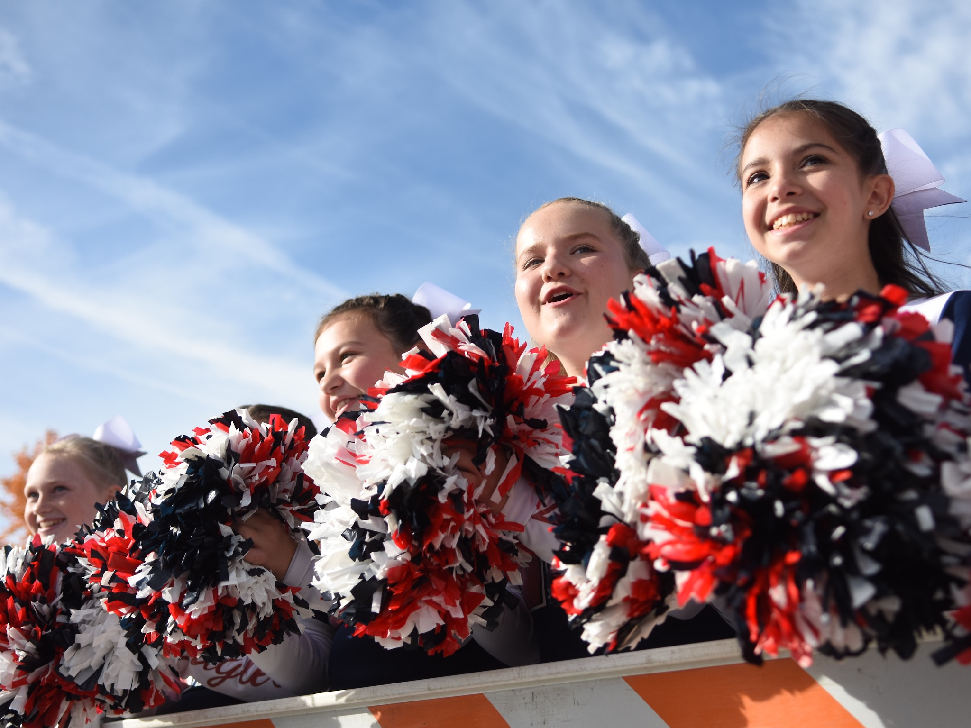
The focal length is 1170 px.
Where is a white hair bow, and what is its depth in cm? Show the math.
Location: (913, 185)
Opposite edges: (898, 129), (929, 250)
Apparent size = √((929 - 898)² + (250 - 129)²) = 125 px
True size ≈ 15.1 cm
Depth = focal length × true size / apparent size = 1170 × 15.1 / 125 = 141.3 cm
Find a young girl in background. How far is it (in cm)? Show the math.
Location: (573, 332)
Opposite edges: (564, 197), (639, 646)
Apparent size = √((639 - 564)² + (646 - 197)²) = 455 px
True size ≈ 55.0 cm
Depth = focal length × true size / apparent size = 1170 × 55.0 / 455 = 141.4 cm
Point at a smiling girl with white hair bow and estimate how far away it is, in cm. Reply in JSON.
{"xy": [854, 217], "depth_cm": 128.6}
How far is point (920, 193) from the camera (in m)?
1.41
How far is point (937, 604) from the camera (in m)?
0.81
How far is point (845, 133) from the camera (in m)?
1.32
